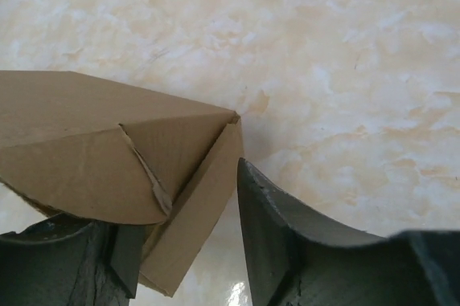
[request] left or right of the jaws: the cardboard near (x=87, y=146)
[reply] Left!
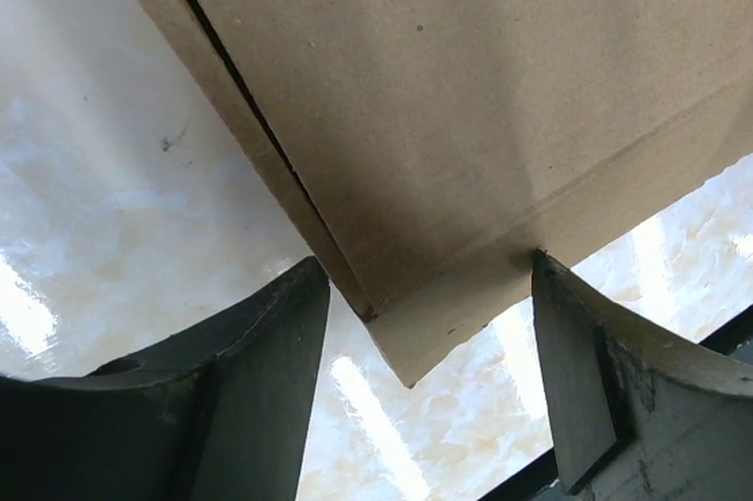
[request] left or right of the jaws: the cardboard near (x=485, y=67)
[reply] Right!
